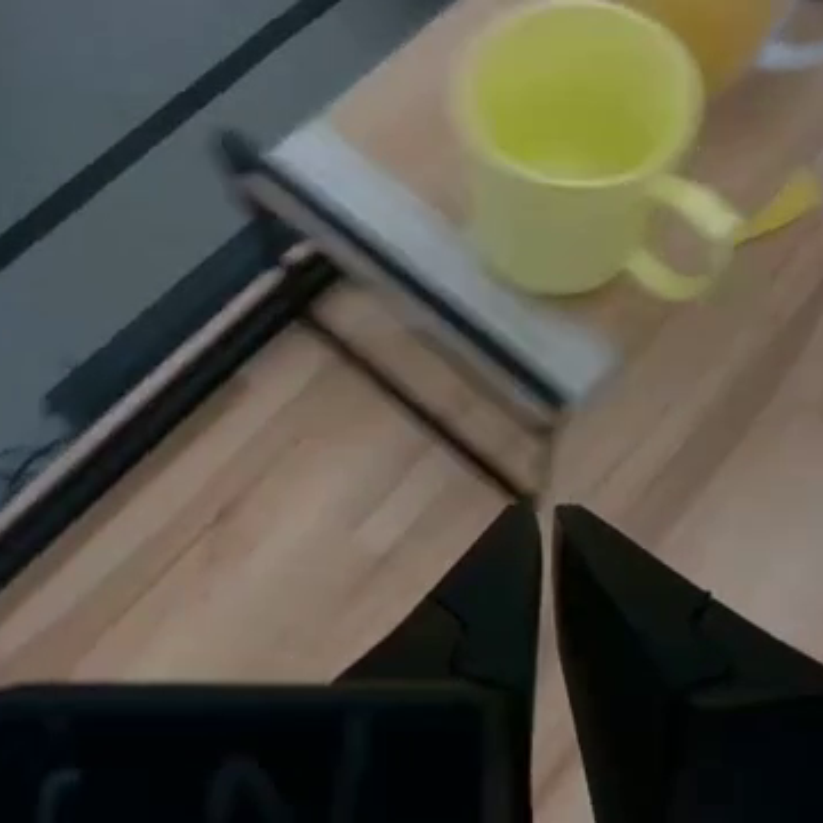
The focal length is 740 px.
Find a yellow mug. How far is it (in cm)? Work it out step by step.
Location: (577, 101)
Endpoints: (468, 167), (691, 141)
Span in pixels = √((691 − 468)² + (167 − 141)²) = 225 px
Physical span ≈ 8.0 cm
Distance = focal length × physical span / span in pixels = 740 × 8.0 / 225 = 26.3 cm
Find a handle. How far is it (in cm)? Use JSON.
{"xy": [693, 202], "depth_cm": 26.3}
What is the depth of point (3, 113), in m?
1.540
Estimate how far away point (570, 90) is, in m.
0.288
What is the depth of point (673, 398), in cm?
47.7
